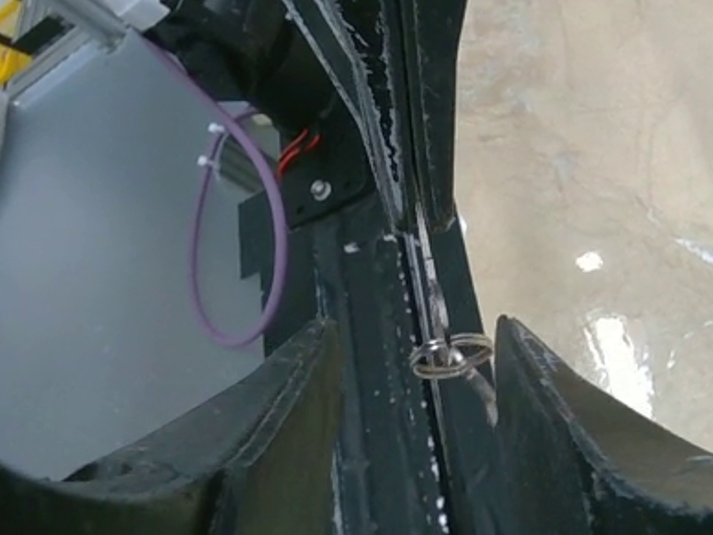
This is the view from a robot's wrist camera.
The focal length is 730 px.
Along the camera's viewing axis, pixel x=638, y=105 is 38.1 cm out.
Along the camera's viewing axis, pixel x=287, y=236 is 50.5 cm out.
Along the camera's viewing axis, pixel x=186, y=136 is 63.4 cm out.
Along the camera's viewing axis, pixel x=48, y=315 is 66.4 cm out.
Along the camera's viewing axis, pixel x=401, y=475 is 38.5 cm out.
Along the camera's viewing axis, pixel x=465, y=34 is 48.2 cm out.
